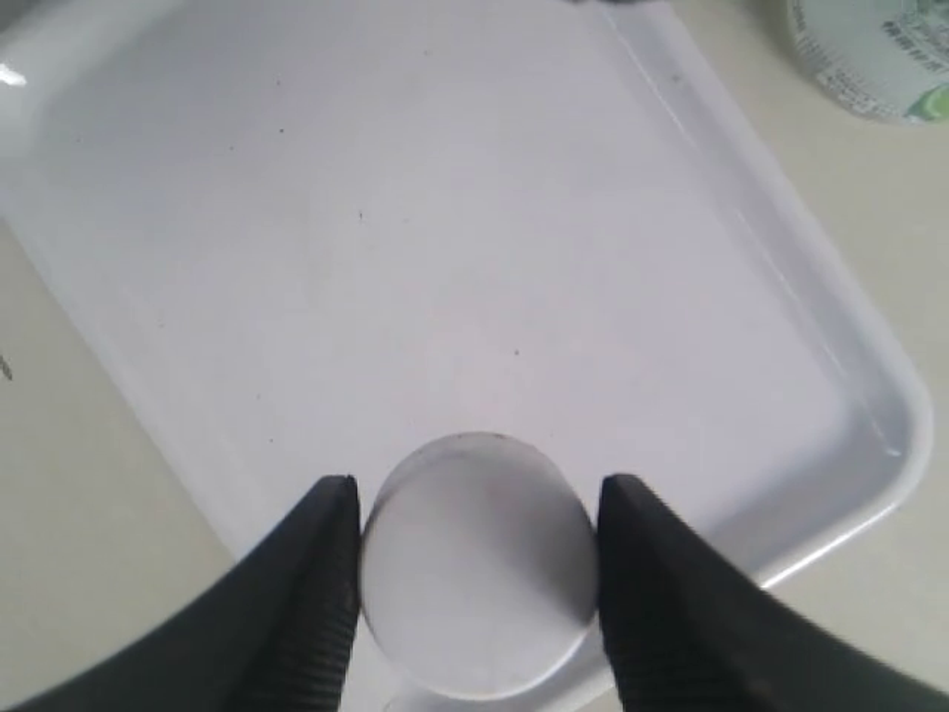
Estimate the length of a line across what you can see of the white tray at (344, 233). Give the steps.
Real size ≈ 24.5 cm
Edge pixels: (44, 274), (865, 297)
Size in pixels = √((865 - 44)² + (297 - 274)²) = 821 px
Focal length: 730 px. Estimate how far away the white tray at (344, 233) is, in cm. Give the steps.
Depth = focal length × real size / size in pixels = 730 × 24.5 / 821 = 21.8 cm
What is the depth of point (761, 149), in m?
0.21
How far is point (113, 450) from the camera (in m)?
0.23
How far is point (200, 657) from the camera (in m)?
0.07
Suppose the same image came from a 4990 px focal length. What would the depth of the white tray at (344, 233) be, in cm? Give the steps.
Depth = focal length × real size / size in pixels = 4990 × 24.5 / 821 = 148.9 cm
